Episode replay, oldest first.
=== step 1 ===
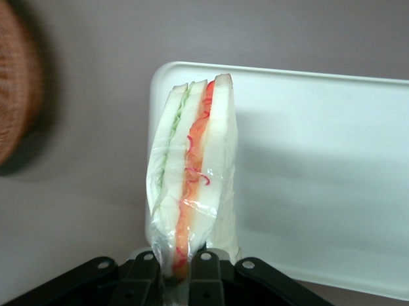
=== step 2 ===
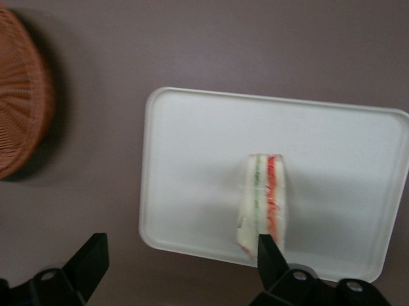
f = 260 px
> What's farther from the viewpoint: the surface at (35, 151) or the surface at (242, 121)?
the surface at (35, 151)
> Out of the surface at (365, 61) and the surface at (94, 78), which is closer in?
the surface at (365, 61)
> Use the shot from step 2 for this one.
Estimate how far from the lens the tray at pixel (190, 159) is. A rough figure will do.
40 cm
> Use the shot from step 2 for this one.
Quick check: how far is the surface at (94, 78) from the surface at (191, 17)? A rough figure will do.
18 cm
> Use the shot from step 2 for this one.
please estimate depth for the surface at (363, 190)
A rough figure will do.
37 cm
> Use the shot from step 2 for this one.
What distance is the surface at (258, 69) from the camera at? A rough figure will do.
36 cm
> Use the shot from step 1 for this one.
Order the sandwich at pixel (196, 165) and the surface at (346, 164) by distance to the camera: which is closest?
the sandwich at pixel (196, 165)
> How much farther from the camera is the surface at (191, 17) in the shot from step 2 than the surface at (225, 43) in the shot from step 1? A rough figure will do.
7 cm
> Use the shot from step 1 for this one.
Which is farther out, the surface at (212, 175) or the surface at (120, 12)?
the surface at (120, 12)
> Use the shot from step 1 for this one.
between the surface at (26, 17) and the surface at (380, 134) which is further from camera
the surface at (26, 17)
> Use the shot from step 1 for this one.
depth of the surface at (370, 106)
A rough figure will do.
29 cm
